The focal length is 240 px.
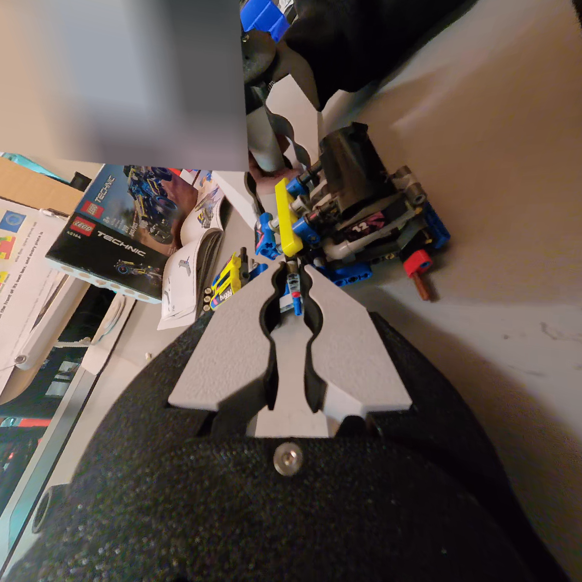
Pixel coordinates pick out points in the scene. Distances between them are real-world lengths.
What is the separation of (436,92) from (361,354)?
22.8cm

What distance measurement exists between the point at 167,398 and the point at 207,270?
269mm

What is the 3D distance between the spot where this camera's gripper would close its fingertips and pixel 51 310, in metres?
0.399

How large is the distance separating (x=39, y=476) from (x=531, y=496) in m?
0.640

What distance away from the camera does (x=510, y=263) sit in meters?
0.115

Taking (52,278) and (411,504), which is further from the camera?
(52,278)

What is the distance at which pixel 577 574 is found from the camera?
0.072 meters

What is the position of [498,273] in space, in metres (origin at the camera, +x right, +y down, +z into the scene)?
(0.099, -0.008, 0.117)

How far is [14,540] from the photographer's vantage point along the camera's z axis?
360mm

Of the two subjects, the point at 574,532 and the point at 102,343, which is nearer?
the point at 574,532

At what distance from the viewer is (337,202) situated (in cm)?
11.4

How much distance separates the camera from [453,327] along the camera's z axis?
11.9cm

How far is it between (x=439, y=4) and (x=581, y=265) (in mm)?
251

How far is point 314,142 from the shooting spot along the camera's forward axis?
0.496 ft

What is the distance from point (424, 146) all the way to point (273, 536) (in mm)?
223

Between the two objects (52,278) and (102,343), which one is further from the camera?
(102,343)

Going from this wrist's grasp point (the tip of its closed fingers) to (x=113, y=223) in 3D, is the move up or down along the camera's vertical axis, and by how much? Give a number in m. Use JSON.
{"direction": "up", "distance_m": 0.078}

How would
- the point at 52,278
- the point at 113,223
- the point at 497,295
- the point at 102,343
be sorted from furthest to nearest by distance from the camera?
the point at 102,343, the point at 52,278, the point at 113,223, the point at 497,295

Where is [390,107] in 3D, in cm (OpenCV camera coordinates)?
(9.0, -16.6, 22.1)

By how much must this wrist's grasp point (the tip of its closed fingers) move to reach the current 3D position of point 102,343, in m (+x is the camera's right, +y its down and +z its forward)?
(-0.374, 0.118, 0.333)

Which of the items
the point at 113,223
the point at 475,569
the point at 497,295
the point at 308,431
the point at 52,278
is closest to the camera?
the point at 475,569

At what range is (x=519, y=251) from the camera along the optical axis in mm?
115

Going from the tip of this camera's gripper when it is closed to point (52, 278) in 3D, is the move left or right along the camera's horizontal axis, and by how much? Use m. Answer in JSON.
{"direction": "left", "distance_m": 0.361}

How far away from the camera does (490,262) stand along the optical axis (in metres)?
0.120

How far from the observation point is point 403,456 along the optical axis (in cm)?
5.0

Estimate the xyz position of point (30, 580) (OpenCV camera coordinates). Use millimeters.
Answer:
(-41, 45, 38)

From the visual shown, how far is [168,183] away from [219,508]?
502mm
